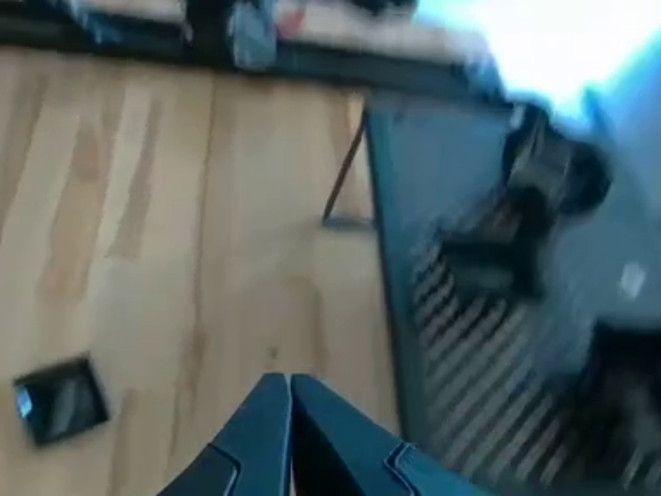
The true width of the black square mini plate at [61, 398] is 6.4 centimeters.
